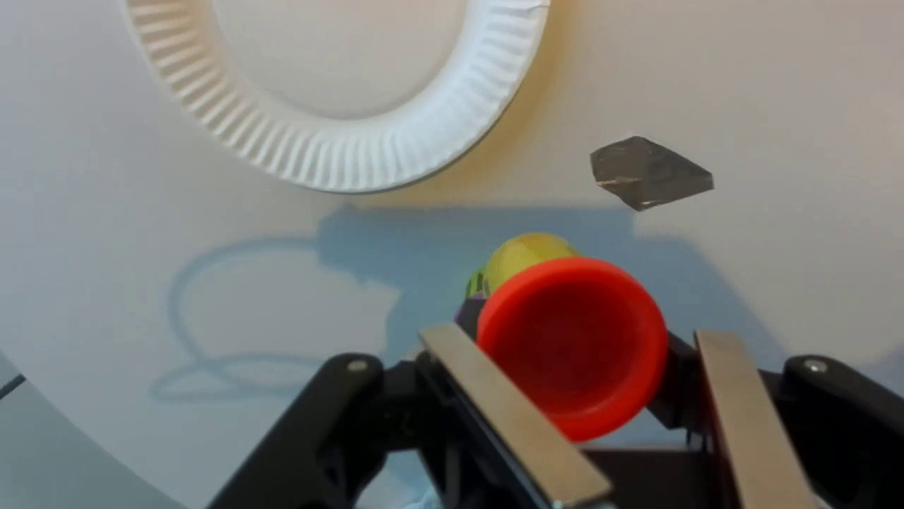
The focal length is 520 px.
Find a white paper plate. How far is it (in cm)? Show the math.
Pixel: (349, 90)
Edge pixels: (174, 96), (512, 96)
Size in pixels = 512 - 174 = 338 px
Real size ≈ 18.8 cm
Depth = focal length * real size / size in pixels = 520 * 18.8 / 338 = 28.9 cm
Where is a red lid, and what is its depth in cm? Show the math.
Pixel: (573, 336)
Edge pixels: (519, 273), (645, 404)
Size in pixels = sqrt((645 - 519)^2 + (404 - 273)^2) = 182 px
Real size ≈ 4.6 cm
Depth = focal length * real size / size in pixels = 520 * 4.6 / 182 = 13.1 cm
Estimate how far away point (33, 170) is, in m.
0.337
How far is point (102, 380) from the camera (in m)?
0.411
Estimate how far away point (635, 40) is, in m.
0.277
